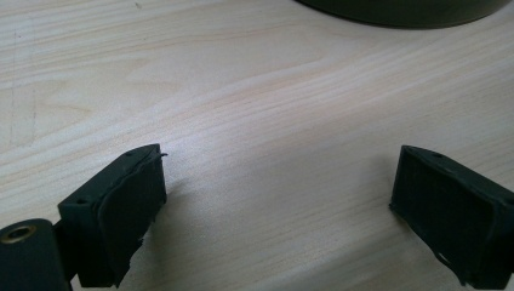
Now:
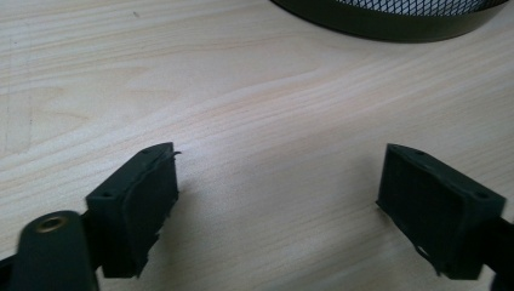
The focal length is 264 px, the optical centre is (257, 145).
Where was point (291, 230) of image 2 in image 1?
[294, 224]
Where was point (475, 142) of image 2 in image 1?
[491, 132]
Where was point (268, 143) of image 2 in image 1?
[271, 135]
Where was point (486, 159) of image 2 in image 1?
[503, 150]
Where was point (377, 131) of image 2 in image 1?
[385, 122]
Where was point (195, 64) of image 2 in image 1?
[198, 55]
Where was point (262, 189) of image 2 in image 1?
[265, 182]
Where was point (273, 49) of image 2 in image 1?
[277, 38]
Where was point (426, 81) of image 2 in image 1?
[438, 69]
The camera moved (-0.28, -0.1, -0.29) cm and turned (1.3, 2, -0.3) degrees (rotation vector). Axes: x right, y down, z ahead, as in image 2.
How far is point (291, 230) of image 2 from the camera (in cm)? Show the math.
Same point in image 1: (294, 224)
Lens distortion: small
With the camera's turn undone = (294, 224) rotated by (-1.3, -2, 0.3) degrees = (284, 230)
Disparity in x = 284 - 291 = -7 px, too small to triangulate
Depth by eye ≈ 10.1 cm
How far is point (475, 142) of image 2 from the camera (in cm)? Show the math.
Same point in image 1: (491, 132)
Lens distortion: small
With the camera's turn undone = (491, 132) rotated by (-1.3, -2, 0.3) degrees = (475, 139)
Disparity in y = 139 - 142 = -3 px, too small to triangulate
Depth by eye ≈ 12.4 cm
